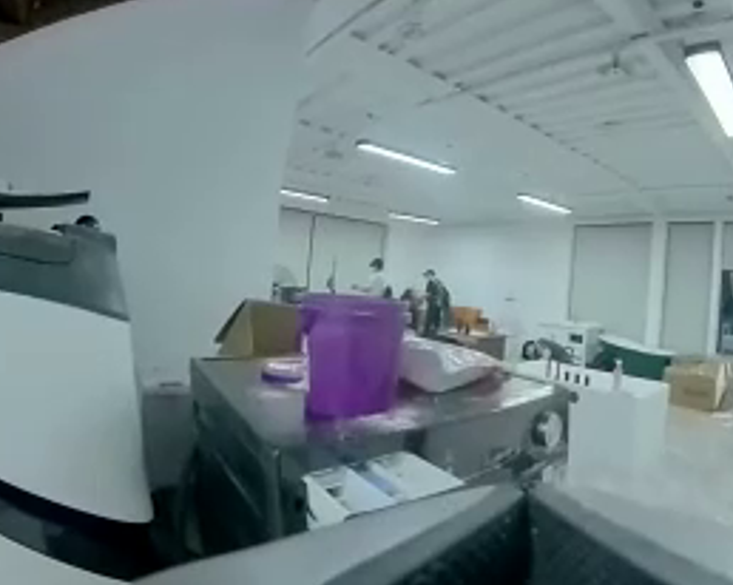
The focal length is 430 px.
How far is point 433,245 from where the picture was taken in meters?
5.998

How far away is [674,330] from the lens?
14.137ft

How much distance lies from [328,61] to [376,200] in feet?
8.826

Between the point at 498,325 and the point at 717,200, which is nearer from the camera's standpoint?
the point at 717,200

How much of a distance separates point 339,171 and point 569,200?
2.783 m

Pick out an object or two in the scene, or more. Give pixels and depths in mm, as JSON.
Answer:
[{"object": "cup", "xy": [353, 356], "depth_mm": 603}, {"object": "box-shaped machine", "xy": [450, 447], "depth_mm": 591}]

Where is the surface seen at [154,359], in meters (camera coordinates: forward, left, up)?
(1.771, 0.861, -0.264)

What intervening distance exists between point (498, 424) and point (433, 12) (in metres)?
2.403

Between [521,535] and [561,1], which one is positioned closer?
[521,535]

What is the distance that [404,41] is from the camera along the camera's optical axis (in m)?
2.590

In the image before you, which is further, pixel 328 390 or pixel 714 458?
pixel 714 458

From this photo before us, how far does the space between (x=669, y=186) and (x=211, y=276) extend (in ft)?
15.652

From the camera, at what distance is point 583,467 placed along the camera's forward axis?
283.8cm

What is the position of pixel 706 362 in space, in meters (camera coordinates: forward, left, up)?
(3.836, -3.798, -0.865)

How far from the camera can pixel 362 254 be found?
5.948 metres

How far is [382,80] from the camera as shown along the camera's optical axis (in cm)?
312.3

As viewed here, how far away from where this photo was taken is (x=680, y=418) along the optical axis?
3590 millimetres

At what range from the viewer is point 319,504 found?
48.6 cm
